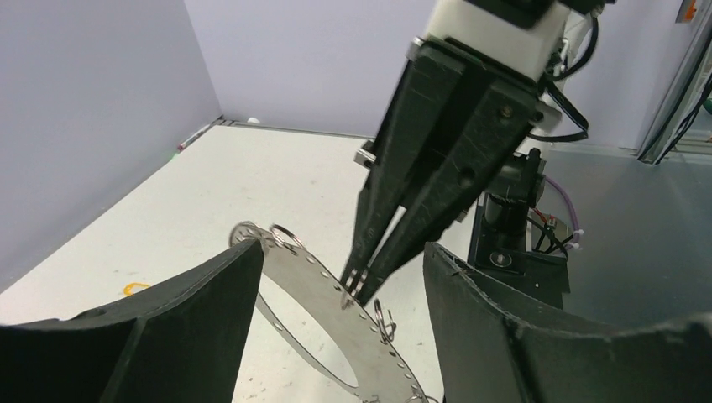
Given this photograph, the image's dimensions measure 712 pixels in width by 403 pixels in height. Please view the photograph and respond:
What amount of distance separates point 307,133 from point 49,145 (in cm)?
51.0

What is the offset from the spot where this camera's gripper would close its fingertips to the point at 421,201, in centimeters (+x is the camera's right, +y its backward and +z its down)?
(3.8, -2.5, -1.9)

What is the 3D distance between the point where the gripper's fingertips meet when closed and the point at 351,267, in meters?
0.03

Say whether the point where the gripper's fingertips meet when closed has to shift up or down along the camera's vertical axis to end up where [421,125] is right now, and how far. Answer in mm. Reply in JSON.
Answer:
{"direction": "up", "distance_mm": 55}

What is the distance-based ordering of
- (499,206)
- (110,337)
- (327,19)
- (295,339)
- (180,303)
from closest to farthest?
(110,337) → (180,303) → (295,339) → (499,206) → (327,19)

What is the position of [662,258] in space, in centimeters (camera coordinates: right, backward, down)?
(44.5, -51.8, 7.5)

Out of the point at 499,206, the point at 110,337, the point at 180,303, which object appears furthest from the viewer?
the point at 499,206

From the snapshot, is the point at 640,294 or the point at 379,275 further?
the point at 640,294

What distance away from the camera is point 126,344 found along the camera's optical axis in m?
0.06

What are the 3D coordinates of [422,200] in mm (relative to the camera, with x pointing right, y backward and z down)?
(33, -174, -3)

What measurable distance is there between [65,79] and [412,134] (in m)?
0.77

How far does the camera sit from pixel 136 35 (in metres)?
0.77

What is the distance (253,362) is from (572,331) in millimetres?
461

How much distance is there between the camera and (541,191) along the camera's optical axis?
1.629 ft

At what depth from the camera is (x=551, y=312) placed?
0.08m

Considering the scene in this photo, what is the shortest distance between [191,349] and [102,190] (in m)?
0.84

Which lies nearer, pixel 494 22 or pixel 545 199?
pixel 494 22

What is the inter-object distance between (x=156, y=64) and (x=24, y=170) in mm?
357

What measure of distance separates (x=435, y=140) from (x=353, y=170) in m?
0.57

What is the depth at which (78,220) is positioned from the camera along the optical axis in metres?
0.72

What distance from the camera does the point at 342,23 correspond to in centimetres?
77.8

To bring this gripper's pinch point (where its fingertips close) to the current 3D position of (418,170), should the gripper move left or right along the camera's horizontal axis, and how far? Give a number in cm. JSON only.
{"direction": "right", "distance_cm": 4.0}

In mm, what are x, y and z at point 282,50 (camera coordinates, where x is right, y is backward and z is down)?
(-172, -870, -373)

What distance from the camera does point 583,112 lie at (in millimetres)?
716

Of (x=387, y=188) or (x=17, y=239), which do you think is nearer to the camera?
(x=387, y=188)

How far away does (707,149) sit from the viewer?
0.70 m

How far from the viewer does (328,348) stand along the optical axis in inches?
18.10
